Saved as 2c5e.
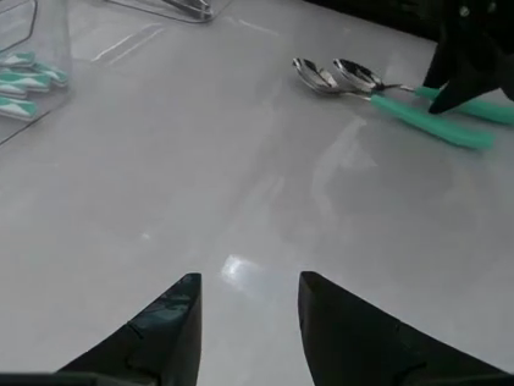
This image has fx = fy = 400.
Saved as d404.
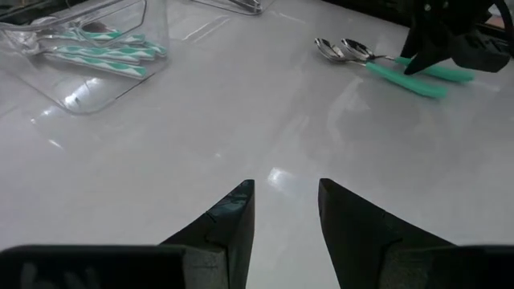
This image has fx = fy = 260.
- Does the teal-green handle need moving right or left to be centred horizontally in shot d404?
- left
